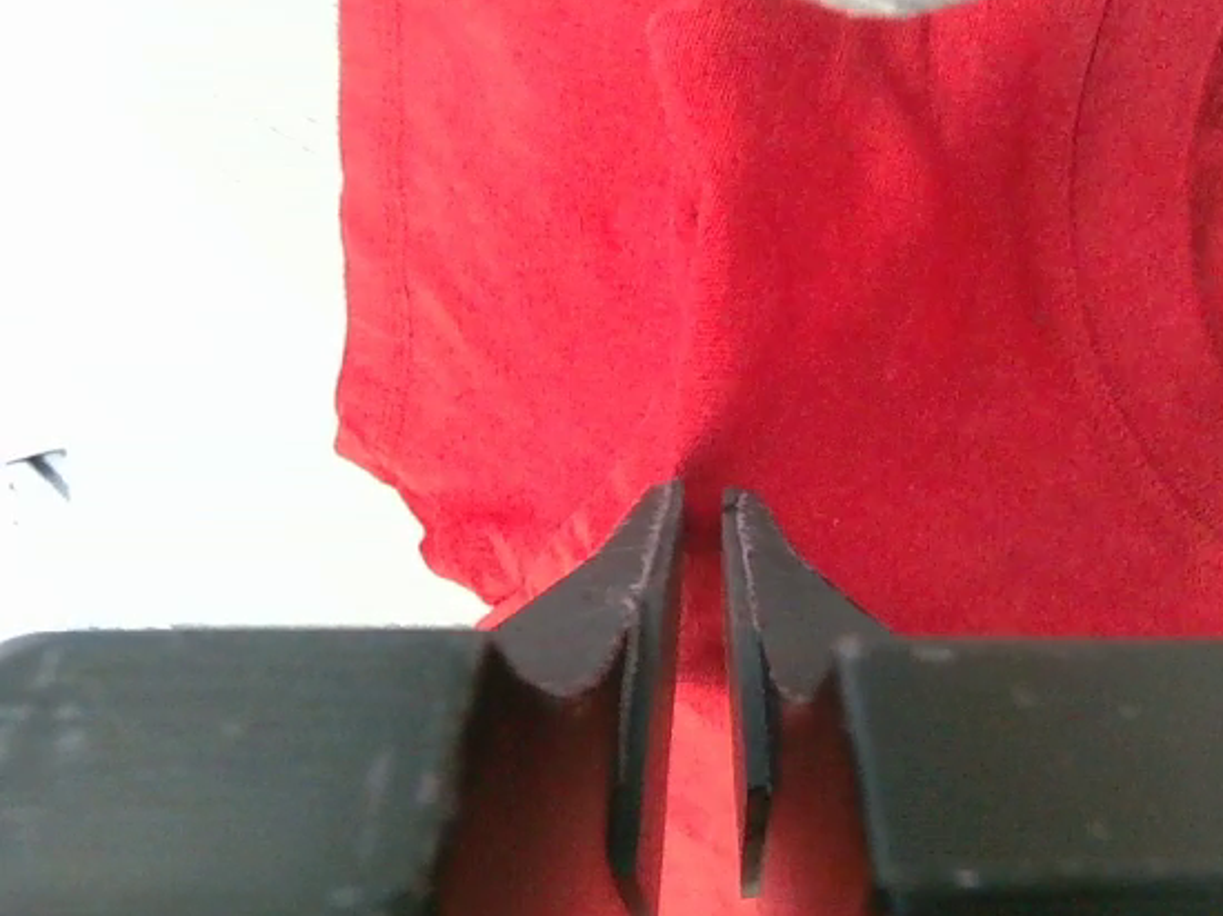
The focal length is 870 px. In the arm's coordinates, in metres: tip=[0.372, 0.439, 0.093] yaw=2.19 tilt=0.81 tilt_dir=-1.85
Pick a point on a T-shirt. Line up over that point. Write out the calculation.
T-shirt: pixel (1026, 283)
Going straight down, the gripper lands at: (789, 454)
Gap right in the picture ≈ 0.036 m
Gap up in the picture ≈ 0.035 m
Picture right, in the arm's axes = (cos(yaw), sin(yaw)) = (cos(2.19), sin(2.19)) = (-0.580, 0.814)
Picture up, in the arm's axes = (-sin(yaw), cos(yaw)) = (-0.814, -0.580)
Move = gap right × picture right + gap up × picture up = 0.036 × (-0.580, 0.814) + 0.035 × (-0.814, -0.580) = (-0.049, 0.009) m
New position = tip + move = (0.372, 0.439) + (-0.049, 0.009) = (0.323, 0.448) m
Distance to move = √((-0.049)² + 0.009²) = 0.050 m
Lined up already (within 0.02 m)? 0.050 ≥ 0.02, so no
